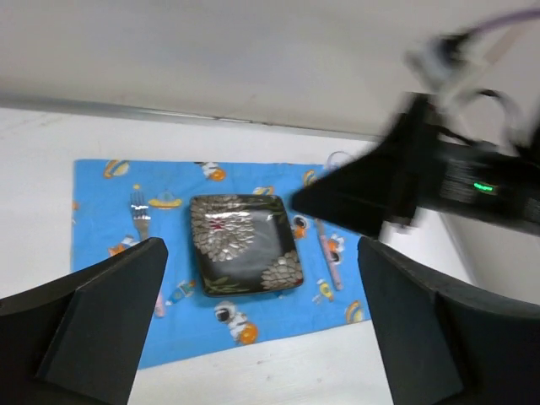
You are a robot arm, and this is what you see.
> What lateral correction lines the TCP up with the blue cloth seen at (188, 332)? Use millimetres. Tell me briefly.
Approximately 123 millimetres left.
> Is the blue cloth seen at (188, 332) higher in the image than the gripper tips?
No.
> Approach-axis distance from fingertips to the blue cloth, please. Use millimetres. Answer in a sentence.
That'd be 88 millimetres.
